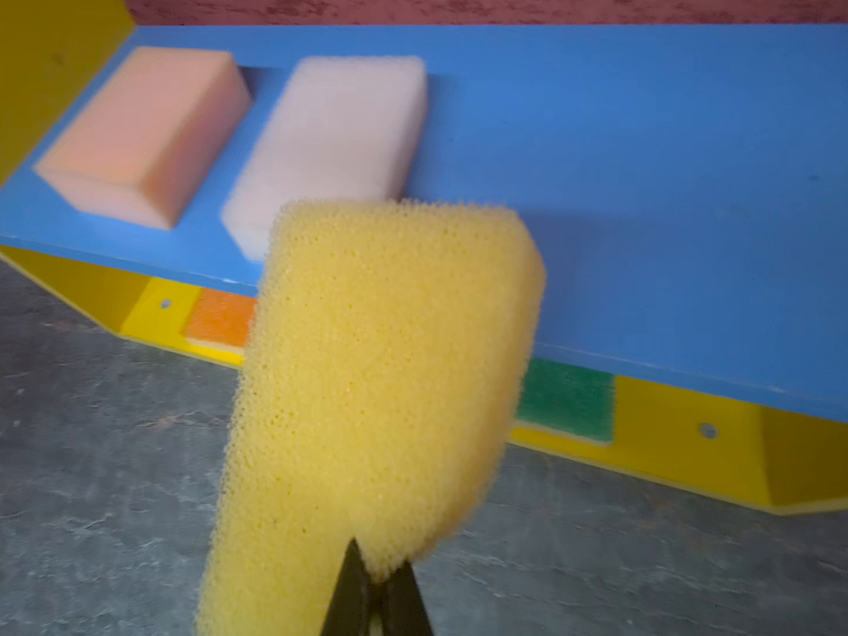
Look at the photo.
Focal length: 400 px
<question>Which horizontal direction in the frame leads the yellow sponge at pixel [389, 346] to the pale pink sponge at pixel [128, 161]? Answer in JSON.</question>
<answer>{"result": "left"}</answer>
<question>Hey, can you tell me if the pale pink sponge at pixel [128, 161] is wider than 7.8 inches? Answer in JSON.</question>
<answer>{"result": false}</answer>
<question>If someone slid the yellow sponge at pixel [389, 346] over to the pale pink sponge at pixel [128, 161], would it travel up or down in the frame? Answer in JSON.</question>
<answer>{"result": "up"}</answer>
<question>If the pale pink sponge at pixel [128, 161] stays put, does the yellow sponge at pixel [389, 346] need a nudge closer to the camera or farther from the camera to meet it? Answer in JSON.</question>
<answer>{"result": "farther"}</answer>
